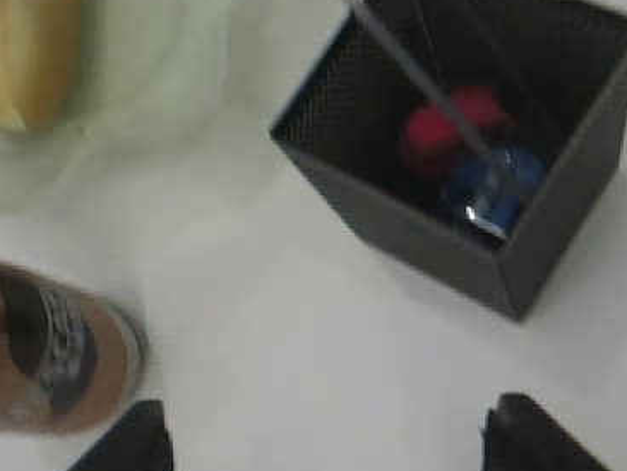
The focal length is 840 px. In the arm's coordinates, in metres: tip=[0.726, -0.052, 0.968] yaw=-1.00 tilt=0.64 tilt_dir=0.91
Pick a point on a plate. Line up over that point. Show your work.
Plate: at (148, 29)
Going straight down, the gripper lands at: (440, 400)
Offset right in the image ~ -0.128 m
Offset up in the image ~ 0.165 m
Image right, in the arm's axes = (cos(yaw), sin(yaw)) = (cos(-1.00), sin(-1.00)) = (0.540, -0.841)
Image up, in the arm's axes = (-sin(yaw), cos(yaw)) = (0.841, 0.540)
Move = offset right * image right + offset up * image up = -0.128 * (0.540, -0.841) + 0.165 * (0.841, 0.540) = (0.070, 0.197) m
Target = tip + move = (0.726, -0.052) + (0.070, 0.197) = (0.796, 0.145) m
Length of the move = sqrt(0.070**2 + 0.197**2) = 0.209 m
Lined up before moving (within 0.02 m)? 0.209 >= 0.02, so no
